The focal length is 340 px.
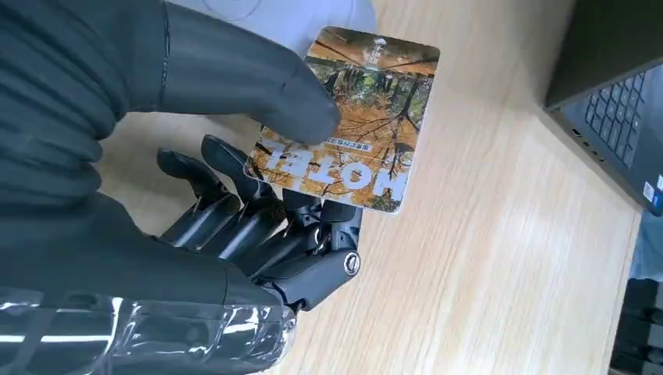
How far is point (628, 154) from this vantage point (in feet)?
1.176

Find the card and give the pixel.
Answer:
[352,125]

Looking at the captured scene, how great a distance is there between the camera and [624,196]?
0.390m
